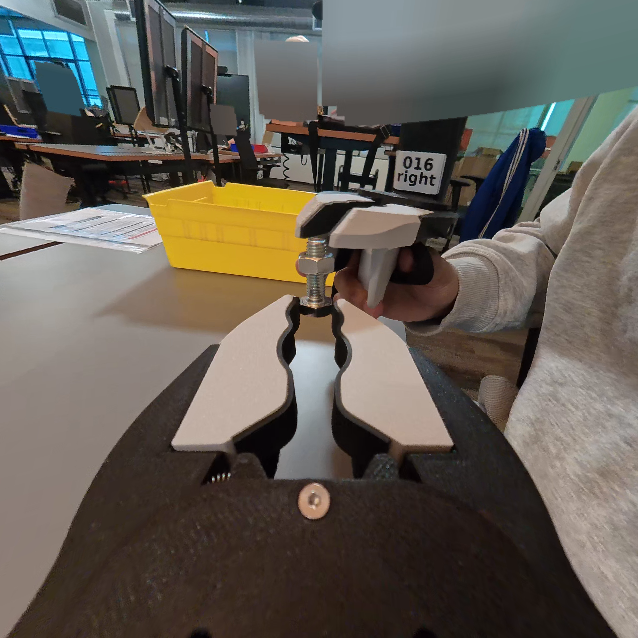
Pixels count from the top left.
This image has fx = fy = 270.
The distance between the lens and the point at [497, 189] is 70.0 in.
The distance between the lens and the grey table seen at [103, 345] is 10.2 in.
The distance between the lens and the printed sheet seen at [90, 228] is 21.1 in.
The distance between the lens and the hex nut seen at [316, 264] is 4.8 in.
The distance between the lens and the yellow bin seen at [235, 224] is 14.0 in.
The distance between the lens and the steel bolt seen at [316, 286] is 5.1 in.
